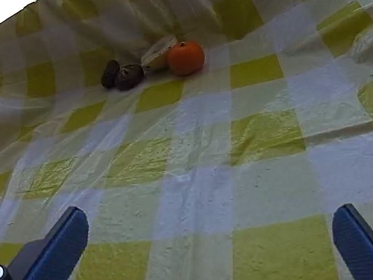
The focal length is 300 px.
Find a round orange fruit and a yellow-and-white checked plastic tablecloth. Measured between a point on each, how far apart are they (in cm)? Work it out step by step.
Round orange fruit: at (186, 57), depth ≈ 35.1 cm
Yellow-and-white checked plastic tablecloth: at (261, 146), depth ≈ 22.8 cm
Difference in the image plane ≈ 11.9 cm
Depth difference = 35.1 − 22.8 = 12.3 cm
Straight-line distance = √(difference in the image plane² + depth difference²) = √(11.9² + 12.3²) = 17.1 cm
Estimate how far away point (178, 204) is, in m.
0.208
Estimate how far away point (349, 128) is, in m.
0.211
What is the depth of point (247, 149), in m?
0.230
